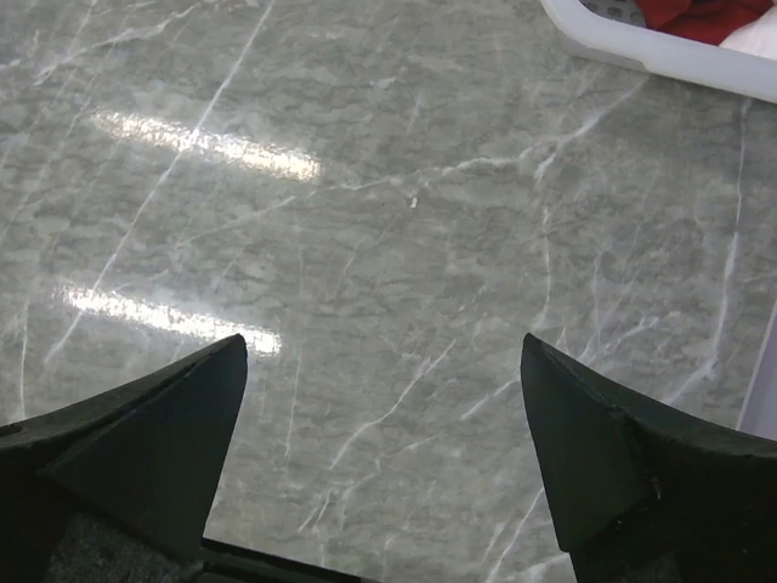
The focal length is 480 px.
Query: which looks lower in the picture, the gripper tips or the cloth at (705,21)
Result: The gripper tips
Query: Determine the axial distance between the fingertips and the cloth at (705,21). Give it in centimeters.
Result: About 23.4 centimeters
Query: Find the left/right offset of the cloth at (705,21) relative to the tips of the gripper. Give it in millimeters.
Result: Right: 194 millimeters
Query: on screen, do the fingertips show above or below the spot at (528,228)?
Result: Below
